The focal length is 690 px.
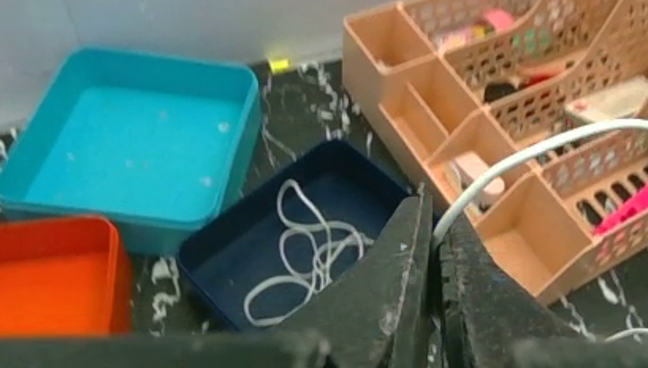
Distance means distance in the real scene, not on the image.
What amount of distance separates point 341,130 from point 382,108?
57mm

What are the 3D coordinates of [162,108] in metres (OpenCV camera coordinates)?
(-0.160, -0.078, 0.730)

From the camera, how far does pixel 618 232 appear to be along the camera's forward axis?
54.8 centimetres

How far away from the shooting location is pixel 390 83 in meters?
0.66

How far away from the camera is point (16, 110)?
0.72 metres

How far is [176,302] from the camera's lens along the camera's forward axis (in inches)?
23.93

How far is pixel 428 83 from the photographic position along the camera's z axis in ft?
2.23

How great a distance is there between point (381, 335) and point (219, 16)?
0.68 meters

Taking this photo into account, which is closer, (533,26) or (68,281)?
(68,281)

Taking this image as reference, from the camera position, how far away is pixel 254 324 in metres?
0.59

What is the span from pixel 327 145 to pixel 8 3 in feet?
1.00

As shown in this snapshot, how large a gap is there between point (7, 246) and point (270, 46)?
325 millimetres

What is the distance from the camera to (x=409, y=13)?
71.5cm

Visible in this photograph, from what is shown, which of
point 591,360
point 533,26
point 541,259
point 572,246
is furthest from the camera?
point 533,26

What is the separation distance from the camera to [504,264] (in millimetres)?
618

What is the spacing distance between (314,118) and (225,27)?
13.3 cm

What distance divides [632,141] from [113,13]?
520mm

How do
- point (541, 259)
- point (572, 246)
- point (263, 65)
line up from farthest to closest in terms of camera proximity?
point (263, 65)
point (541, 259)
point (572, 246)

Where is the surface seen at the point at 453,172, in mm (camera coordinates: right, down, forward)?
(121, -11, 626)

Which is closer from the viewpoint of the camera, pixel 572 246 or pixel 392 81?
pixel 572 246

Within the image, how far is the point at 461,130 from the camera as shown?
62.1 cm

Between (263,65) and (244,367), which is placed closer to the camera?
(244,367)

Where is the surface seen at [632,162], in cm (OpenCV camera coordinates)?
(32.3, -2.1, 67.6)
